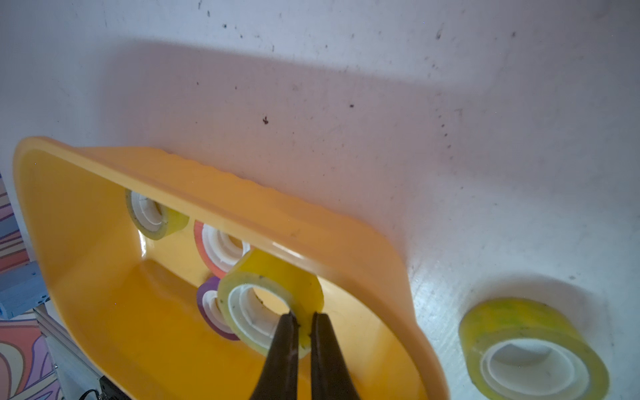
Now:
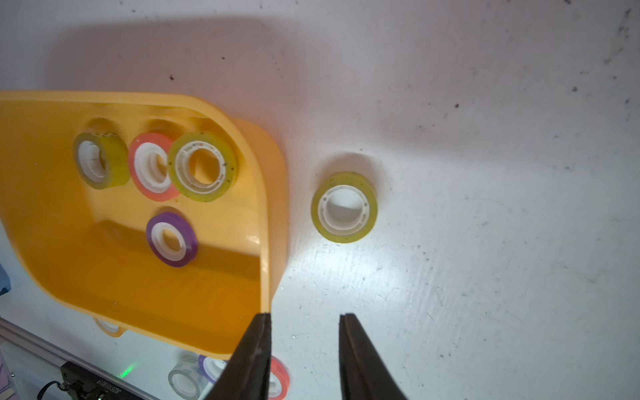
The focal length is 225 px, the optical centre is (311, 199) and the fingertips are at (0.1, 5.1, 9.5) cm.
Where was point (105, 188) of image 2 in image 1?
[158, 239]
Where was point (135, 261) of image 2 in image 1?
[178, 312]
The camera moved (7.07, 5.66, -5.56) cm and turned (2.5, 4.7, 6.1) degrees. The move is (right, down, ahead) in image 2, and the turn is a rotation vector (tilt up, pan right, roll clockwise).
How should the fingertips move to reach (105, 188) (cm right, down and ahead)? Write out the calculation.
Match in image 1: (158, 239)
Lens distortion: small
Without the rotation = (158, 239) rotated by (-2.5, -4.7, -6.1) degrees = (134, 270)
Disparity in y = 270 − 188 = 82 px
Pixels from centre = 270 − 199 = 71 px
Depth = (focal length × move down − pixels from centre × move ahead) / disparity = (225 × 5.66 − 71 × (-5.56)) / 82 = (1273.5 − (-394.76)) / 82 = 1668.26 / 82 = 20.3 cm
Right of the camera = (x − centre x) × depth / focal length = (105 − 311) × 20.3 / 225 = -18.6 cm
Down from the camera = (y − centre y) × depth / focal length = (188 − 199) × 20.3 / 225 = -1.0 cm
From the fingertips = (right, down, depth) − fingertips = (-18.6, -1.0, 20.3) − (0.1, 5.1, 9.5) = (-18.7, -6.1, 10.8) cm
Between the fingers? no
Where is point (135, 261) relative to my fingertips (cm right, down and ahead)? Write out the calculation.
Match in image 1: (178, 312)
Lens distortion: small
Without the rotation = (178, 312) rotated by (-2.5, -4.7, -6.1) degrees = (163, 347)
Disparity in y = 347 − 261 = 86 px
Pixels from centre = 347 − 199 = 148 px
Depth = (focal length × move down − pixels from centre × move ahead) / disparity = (225 × 5.66 − 148 × (-5.56)) / 86 = (1273.5 − (-822.88)) / 86 = 2096.38 / 86 = 24.4 cm
Right of the camera ≈ -19.1 cm
Down from the camera ≈ 6.3 cm
From the fingertips = (right, down, depth) − fingertips = (-19.1, 6.3, 24.4) − (0.1, 5.1, 9.5) = (-19.2, 1.2, 14.9) cm
Between the fingers? no
